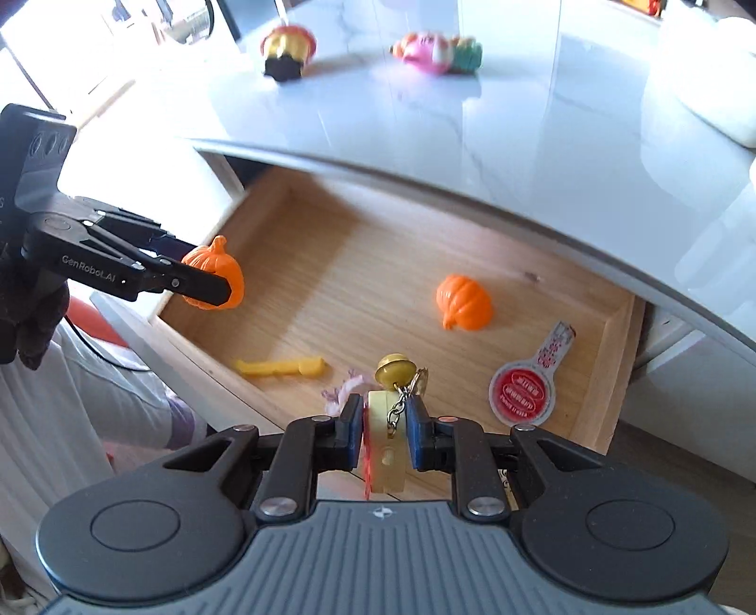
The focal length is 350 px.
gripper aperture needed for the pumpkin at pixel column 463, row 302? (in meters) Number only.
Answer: 0.05
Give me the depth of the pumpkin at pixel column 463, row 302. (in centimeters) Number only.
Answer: 31
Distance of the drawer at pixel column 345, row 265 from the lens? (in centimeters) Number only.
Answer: 34
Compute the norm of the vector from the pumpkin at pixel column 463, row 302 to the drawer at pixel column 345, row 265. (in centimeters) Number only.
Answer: 12
